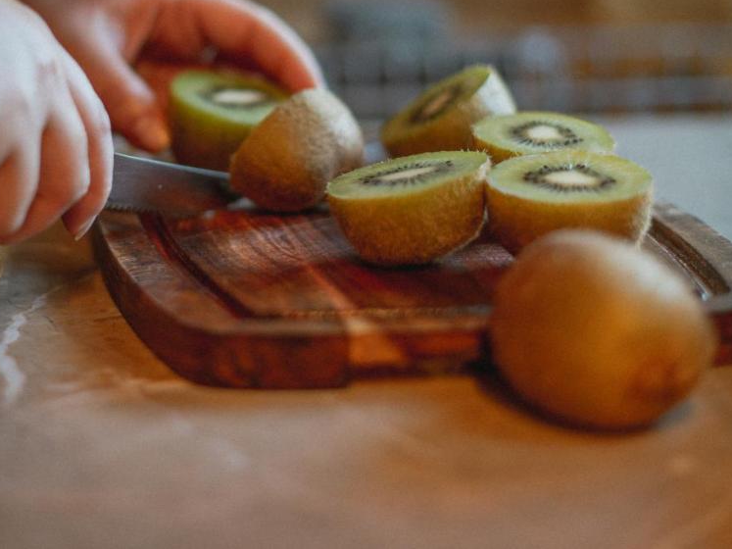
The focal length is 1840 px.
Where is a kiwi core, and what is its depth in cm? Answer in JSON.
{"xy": [408, 174], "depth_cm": 60.2}
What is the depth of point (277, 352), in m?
0.532
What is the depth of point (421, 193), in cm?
57.9
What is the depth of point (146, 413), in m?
0.520
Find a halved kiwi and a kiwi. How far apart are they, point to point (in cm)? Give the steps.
Halved kiwi: at (412, 205), depth: about 57.7 cm
Kiwi: at (599, 330), depth: about 49.0 cm
Offset across the image: about 5.2 cm
Depth offset = 57.7 - 49.0 = 8.7 cm
Distance = sqrt(offset across the image^2 + depth offset^2) = sqrt(5.2^2 + 8.7^2) = 10.1 cm
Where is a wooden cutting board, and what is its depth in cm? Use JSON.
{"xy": [357, 304], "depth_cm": 56.4}
